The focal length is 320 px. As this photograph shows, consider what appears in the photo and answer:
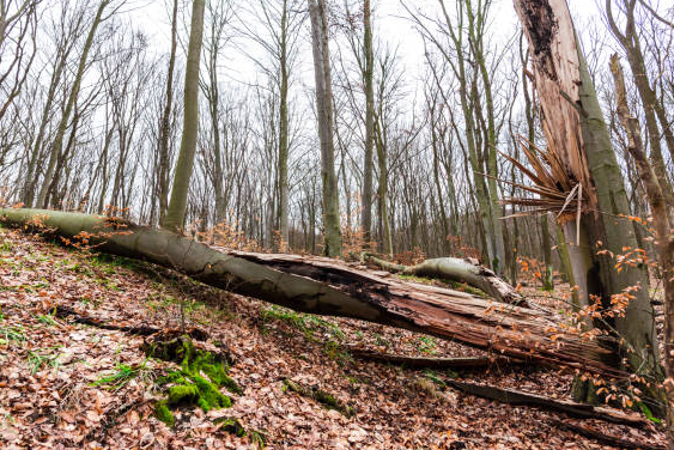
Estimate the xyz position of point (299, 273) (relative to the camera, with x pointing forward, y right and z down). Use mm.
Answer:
(4423, -520, 676)

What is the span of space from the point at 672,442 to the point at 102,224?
646 cm

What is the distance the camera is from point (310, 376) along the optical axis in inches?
140

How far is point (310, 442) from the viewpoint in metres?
2.50

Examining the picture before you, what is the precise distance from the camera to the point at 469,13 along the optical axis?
32.5 ft

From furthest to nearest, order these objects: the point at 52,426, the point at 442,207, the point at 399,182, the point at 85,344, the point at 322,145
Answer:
the point at 399,182, the point at 442,207, the point at 322,145, the point at 85,344, the point at 52,426

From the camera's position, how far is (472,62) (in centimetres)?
988

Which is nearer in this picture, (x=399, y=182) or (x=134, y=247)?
(x=134, y=247)

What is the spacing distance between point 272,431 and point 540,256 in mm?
26393

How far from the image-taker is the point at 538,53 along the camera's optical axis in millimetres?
3686

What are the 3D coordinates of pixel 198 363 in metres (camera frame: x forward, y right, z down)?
(2.77, -1.22, 1.21)

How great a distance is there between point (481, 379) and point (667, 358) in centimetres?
258

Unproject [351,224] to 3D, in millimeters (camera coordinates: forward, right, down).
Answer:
(14050, 636, -34)

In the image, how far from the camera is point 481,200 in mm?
9776

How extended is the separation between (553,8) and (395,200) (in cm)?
1889

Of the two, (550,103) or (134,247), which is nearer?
(550,103)

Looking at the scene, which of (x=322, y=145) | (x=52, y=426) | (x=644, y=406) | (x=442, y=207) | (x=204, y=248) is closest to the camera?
(x=52, y=426)

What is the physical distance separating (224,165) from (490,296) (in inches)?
694

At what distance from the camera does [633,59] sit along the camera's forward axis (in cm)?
780

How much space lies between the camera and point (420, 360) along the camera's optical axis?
4.37 meters

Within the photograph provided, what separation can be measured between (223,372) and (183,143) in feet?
12.8

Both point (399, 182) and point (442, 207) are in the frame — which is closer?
point (442, 207)

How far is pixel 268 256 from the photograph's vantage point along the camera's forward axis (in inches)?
182
